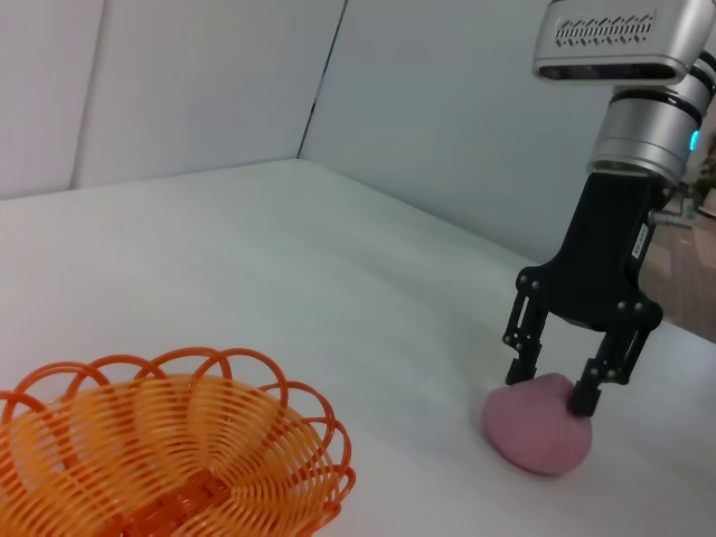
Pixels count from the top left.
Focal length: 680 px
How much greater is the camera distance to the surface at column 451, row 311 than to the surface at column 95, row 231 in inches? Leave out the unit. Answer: 3.3
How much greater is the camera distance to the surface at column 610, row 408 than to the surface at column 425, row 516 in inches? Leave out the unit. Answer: 7.0
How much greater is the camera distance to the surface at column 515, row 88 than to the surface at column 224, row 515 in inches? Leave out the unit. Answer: 19.7
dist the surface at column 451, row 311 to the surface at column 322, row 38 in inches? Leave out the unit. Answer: 15.8
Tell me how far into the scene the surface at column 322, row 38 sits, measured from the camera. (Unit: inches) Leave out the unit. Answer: 31.9
